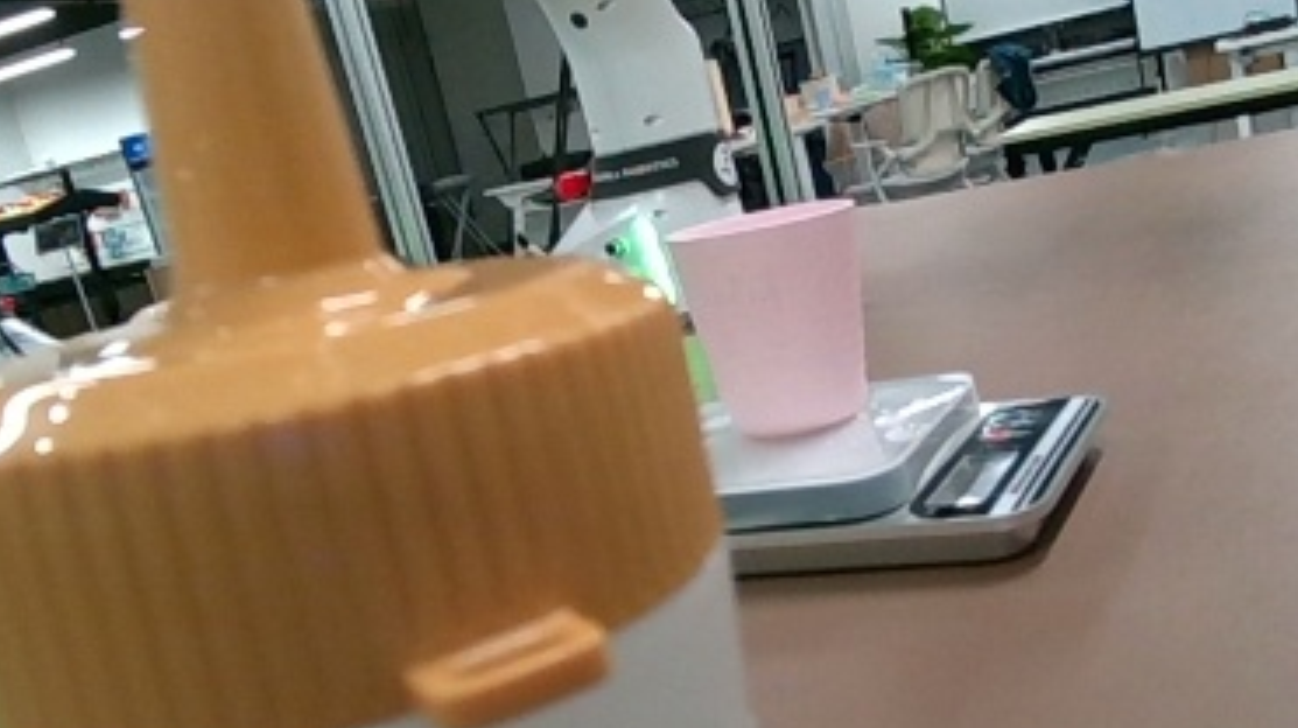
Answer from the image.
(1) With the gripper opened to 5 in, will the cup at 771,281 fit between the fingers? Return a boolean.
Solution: true
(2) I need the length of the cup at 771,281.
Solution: 3.4 in
